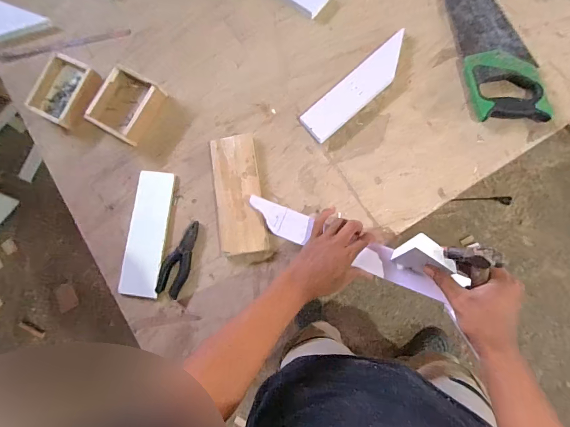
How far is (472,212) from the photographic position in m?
1.351

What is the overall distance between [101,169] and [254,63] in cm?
37.5

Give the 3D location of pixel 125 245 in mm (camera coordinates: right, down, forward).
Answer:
(-312, 62, 688)

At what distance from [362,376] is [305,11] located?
66.0 cm

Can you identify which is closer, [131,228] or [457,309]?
[457,309]

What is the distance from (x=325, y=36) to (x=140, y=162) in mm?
440

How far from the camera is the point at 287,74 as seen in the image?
690 millimetres

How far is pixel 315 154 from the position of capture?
66.3 cm

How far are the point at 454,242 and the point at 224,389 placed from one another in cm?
116.3

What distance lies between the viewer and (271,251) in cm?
64.9

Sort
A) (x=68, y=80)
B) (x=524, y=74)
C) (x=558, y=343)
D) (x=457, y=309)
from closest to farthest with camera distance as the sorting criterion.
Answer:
1. (x=457, y=309)
2. (x=524, y=74)
3. (x=68, y=80)
4. (x=558, y=343)

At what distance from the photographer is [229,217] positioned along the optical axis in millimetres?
652

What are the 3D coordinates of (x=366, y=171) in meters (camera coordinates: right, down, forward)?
(0.151, -0.078, 0.650)

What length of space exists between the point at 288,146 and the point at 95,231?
41.5 cm

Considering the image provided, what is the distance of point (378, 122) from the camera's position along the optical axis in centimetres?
65.8

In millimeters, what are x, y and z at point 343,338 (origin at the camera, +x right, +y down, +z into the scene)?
(219, 467, 1317)

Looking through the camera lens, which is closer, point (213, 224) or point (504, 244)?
point (213, 224)

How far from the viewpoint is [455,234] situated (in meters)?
1.338

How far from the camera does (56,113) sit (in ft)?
2.290

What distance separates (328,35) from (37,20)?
1.997 feet

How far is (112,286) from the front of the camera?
2.238 feet

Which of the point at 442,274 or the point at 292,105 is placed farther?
the point at 292,105

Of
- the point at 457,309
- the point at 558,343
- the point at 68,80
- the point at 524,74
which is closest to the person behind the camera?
the point at 457,309
